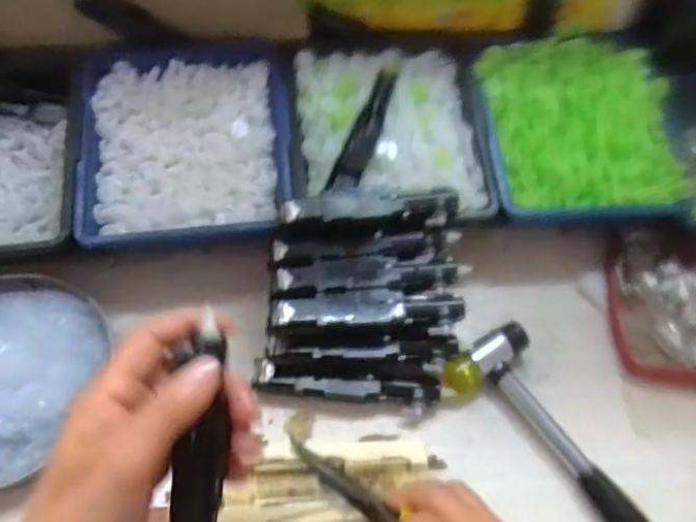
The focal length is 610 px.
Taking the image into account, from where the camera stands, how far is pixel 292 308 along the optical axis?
379 millimetres

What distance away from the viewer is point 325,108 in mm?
471

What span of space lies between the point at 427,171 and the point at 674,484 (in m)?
0.263

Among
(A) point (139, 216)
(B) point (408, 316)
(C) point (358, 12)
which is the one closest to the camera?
(B) point (408, 316)

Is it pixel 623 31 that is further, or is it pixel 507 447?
pixel 623 31

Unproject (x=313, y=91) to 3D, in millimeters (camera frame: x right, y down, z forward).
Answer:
(-26, -131, 473)

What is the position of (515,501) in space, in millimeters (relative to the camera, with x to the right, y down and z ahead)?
(103, 148, 378)

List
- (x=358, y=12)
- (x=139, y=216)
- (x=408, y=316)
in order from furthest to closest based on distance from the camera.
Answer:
1. (x=358, y=12)
2. (x=139, y=216)
3. (x=408, y=316)

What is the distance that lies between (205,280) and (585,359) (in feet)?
0.903

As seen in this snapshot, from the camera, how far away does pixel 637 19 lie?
48.5 centimetres

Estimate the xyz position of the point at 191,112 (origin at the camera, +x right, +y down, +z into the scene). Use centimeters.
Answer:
(-11.7, -11.1, 46.0)

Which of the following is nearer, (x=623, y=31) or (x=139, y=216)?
(x=139, y=216)

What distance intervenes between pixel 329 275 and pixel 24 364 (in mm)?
202

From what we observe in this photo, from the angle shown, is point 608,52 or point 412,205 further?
point 608,52

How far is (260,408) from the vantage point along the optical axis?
15.74 inches

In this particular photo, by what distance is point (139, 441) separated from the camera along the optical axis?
0.800 feet

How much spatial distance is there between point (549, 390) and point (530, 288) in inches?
3.15

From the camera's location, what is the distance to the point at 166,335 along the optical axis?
0.901 ft

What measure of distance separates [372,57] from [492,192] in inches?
5.78

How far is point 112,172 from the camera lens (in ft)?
1.452

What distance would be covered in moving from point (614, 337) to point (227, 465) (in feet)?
0.964

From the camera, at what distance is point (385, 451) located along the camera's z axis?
36.8 centimetres

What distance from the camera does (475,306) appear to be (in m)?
0.456
